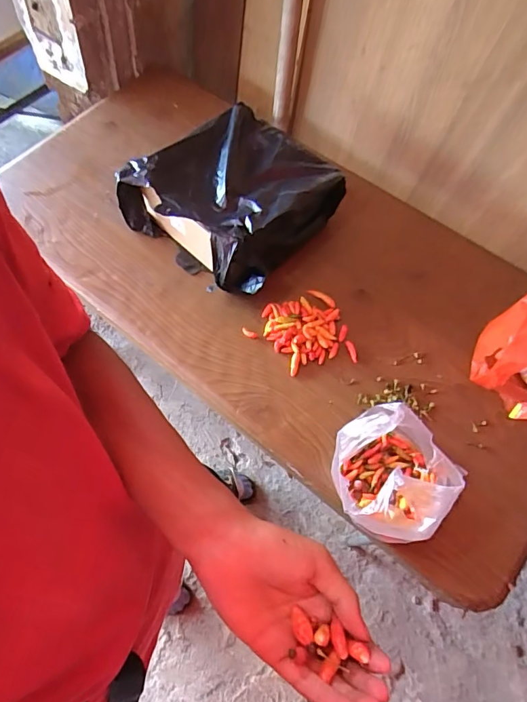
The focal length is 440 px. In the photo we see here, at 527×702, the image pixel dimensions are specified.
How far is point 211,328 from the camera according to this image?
81.0 cm

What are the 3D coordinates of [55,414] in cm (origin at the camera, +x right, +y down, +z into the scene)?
(-12.7, 3.9, 25.3)

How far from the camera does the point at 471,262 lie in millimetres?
909

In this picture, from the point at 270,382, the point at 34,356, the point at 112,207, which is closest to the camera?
the point at 34,356

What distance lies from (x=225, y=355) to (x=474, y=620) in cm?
111.7

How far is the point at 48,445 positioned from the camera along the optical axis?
0.24 m

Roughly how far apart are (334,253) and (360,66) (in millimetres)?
424

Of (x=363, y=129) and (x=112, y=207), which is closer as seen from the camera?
(x=112, y=207)

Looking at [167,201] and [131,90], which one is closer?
[167,201]

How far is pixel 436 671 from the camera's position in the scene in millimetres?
1210

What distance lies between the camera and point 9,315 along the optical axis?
23.0 centimetres

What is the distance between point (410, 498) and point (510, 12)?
0.79 meters

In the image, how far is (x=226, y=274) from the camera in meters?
0.73

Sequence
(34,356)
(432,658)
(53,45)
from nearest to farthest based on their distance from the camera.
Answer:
(34,356) < (53,45) < (432,658)

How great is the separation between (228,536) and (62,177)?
92.1 centimetres

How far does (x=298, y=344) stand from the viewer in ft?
2.62

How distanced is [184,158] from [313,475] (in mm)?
619

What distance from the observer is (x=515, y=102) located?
2.855 ft

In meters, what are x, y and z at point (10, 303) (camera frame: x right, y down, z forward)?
(-0.141, -0.026, 0.232)

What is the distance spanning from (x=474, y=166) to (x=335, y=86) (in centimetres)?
35.8

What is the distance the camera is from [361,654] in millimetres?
284

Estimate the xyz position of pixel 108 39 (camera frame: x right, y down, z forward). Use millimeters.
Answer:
(-361, -705, 1010)

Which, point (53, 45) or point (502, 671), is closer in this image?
point (53, 45)
